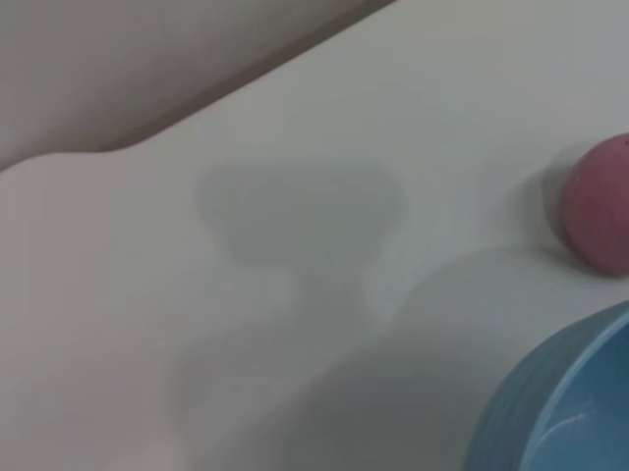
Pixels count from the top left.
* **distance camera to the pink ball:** 26cm
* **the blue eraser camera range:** not in the image
